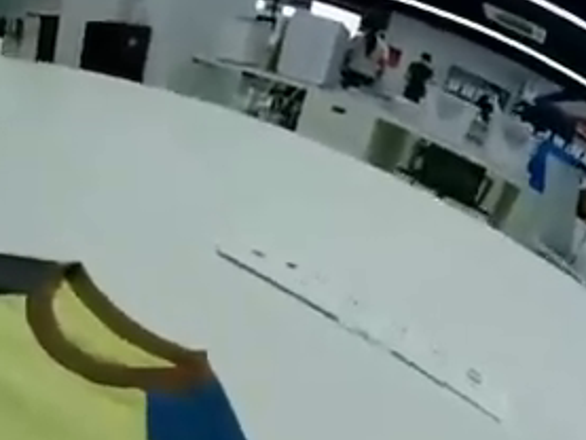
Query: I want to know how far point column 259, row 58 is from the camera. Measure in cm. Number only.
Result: 250.0
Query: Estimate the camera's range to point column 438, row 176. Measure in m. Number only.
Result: 3.059
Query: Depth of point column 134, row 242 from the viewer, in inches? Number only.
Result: 15.1
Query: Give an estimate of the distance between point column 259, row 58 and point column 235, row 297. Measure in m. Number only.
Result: 2.378
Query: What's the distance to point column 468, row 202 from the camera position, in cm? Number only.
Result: 303.3
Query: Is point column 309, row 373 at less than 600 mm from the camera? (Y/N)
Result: Y
